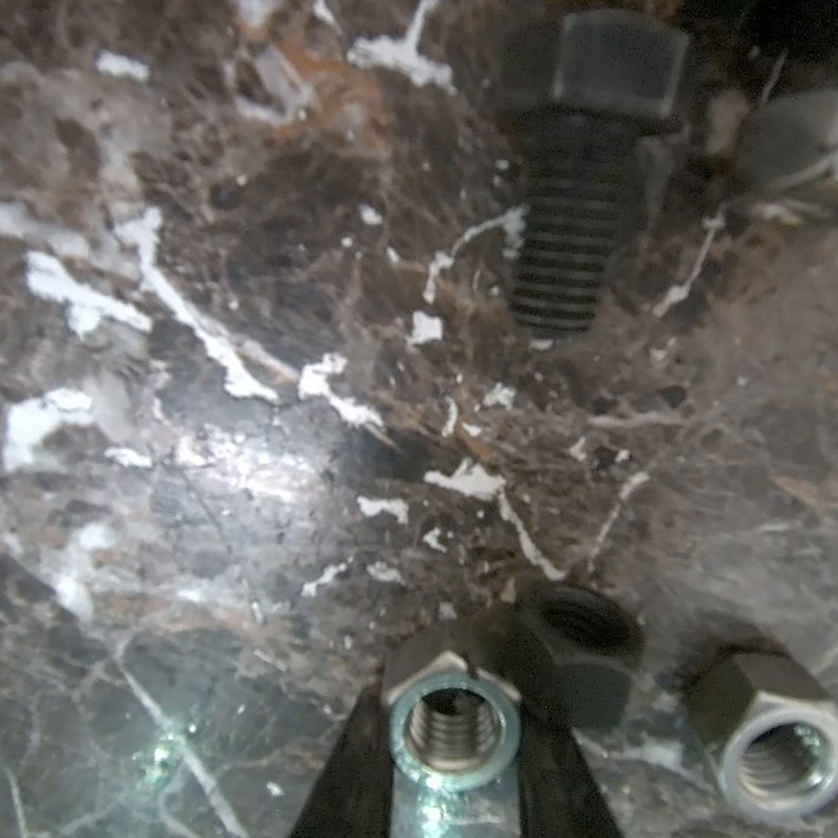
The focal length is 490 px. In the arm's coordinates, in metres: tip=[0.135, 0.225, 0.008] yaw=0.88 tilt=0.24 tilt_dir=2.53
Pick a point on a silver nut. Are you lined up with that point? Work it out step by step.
Silver nut: pixel (453, 735)
Going straight down, the gripper lands at: (458, 711)
Error right in the image ≈ -0.001 m
Error up in the image ≈ 0.001 m
Image right, in the arm's axes = (cos(yaw), sin(yaw)) = (cos(0.88), sin(0.88)) = (0.637, 0.771)
Image up, in the arm's axes = (-sin(yaw), cos(yaw)) = (-0.771, 0.637)
Move = error right · image right + error up · image up = -0.001 · (0.637, 0.771) + 0.001 · (-0.771, 0.637) = (-0.001, 0.000) m
Target = tip + move = (0.135, 0.225) + (-0.001, 0.000) = (0.134, 0.225) m
Length of the move = √((-0.001)² + 0.000²) = 0.001 m
Lined up (within 0.02 m)? 0.001 < 0.02, so yes
